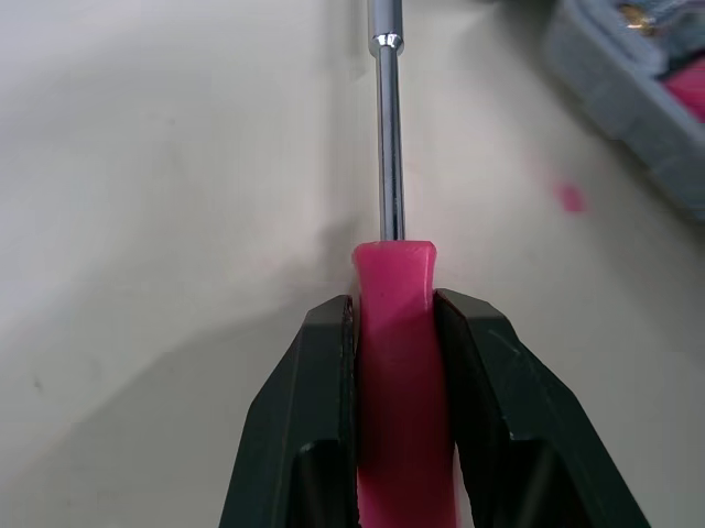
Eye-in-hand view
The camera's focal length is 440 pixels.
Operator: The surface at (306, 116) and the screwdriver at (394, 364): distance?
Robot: 0.070 m
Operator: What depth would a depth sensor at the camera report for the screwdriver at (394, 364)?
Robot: 0.082 m
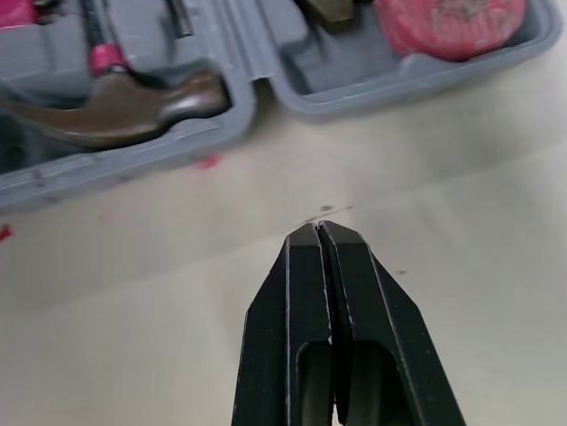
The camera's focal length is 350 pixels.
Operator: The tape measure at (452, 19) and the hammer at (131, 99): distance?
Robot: 0.126 m
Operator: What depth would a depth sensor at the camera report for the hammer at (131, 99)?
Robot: 0.126 m
